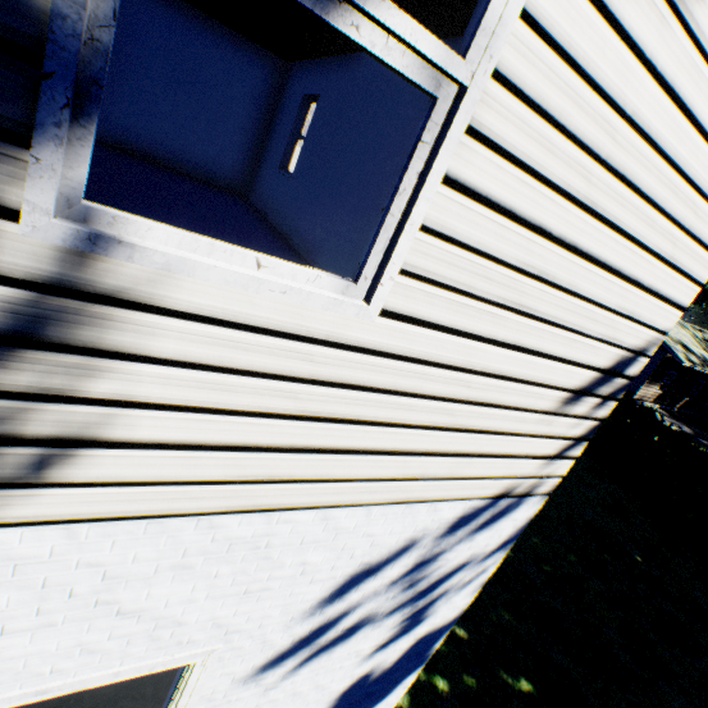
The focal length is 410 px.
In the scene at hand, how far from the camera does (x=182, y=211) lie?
6.09 m

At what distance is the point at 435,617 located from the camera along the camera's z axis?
327 centimetres

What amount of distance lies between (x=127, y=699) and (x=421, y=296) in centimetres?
473

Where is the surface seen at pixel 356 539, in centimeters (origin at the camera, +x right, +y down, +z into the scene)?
(2, 98, 224)

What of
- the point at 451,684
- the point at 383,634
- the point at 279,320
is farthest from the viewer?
the point at 451,684

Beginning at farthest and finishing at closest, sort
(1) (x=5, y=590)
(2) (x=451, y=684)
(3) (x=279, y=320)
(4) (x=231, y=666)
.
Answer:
(2) (x=451, y=684)
(4) (x=231, y=666)
(1) (x=5, y=590)
(3) (x=279, y=320)

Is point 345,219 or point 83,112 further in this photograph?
point 345,219

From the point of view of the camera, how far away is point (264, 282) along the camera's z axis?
1.25 meters

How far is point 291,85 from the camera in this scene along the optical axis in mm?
8869

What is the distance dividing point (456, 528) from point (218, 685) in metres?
1.63

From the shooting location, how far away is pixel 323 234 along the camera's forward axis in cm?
631

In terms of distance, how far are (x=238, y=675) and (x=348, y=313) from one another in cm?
231

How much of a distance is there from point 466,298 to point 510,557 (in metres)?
7.80

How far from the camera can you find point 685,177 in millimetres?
1830

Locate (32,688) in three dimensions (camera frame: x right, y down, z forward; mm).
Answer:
(-1325, 1373, 1777)

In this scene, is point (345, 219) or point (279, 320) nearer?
point (279, 320)

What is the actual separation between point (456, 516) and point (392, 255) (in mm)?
1855

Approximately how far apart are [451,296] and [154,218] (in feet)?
15.9

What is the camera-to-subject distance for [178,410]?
1382 millimetres

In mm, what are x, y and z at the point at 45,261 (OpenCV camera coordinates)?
(-759, -230, 1009)

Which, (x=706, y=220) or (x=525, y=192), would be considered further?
(x=706, y=220)

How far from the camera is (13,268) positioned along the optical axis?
991 mm

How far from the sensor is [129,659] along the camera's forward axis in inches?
77.2
